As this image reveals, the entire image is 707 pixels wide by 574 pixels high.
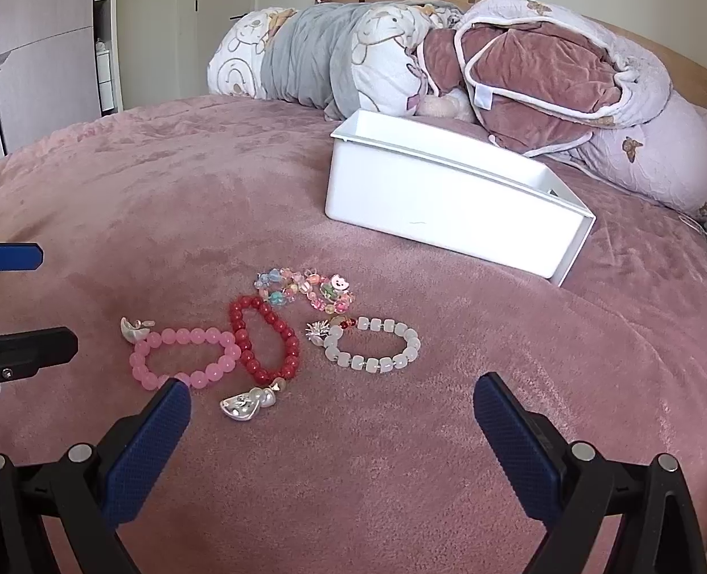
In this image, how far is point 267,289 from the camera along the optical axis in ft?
0.945

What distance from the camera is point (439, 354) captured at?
0.838 feet

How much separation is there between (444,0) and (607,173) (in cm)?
100.5

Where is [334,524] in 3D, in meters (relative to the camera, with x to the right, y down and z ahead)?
(-0.008, 0.121, 0.149)

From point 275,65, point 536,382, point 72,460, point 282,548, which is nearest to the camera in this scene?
point 72,460

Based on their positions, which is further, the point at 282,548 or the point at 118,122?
the point at 118,122

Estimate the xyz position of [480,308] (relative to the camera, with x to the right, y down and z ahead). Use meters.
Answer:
(0.114, 0.020, 0.299)

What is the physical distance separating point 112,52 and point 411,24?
195.1cm

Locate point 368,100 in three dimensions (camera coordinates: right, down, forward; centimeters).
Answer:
(3.9, -44.1, 74.8)

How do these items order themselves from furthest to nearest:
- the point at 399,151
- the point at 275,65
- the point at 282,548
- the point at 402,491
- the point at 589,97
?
the point at 275,65, the point at 589,97, the point at 399,151, the point at 402,491, the point at 282,548

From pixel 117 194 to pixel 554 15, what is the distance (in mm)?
1025

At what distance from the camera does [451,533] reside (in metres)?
0.146

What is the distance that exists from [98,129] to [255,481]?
109.0 cm

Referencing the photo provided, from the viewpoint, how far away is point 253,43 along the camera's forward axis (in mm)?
1030

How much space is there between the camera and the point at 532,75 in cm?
63.7

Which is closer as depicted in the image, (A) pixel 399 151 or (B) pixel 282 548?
(B) pixel 282 548

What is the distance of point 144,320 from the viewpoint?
0.240 metres

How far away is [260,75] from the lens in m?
1.064

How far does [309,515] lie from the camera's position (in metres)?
0.151

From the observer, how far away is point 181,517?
137 mm

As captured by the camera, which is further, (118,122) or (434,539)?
(118,122)

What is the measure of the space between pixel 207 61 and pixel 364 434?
306.3 cm

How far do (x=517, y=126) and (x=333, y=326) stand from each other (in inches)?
30.59
